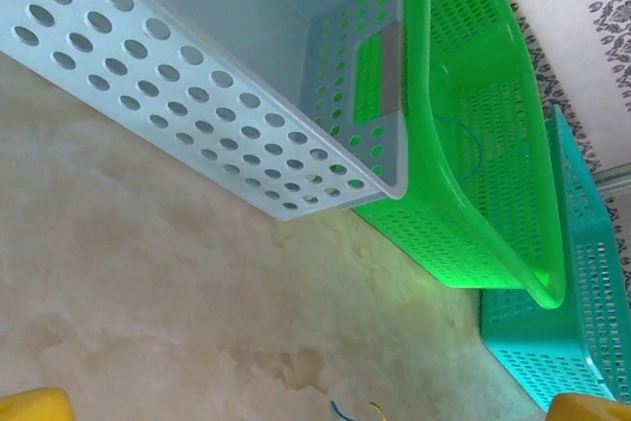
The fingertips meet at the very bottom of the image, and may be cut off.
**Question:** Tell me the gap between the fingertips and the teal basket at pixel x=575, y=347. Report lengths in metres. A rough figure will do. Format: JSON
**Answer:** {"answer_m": 0.39}

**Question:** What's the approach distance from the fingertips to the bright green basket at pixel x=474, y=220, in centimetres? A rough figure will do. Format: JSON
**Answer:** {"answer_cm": 20}

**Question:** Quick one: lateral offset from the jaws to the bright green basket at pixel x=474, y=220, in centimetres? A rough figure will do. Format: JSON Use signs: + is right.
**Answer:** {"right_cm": 10}

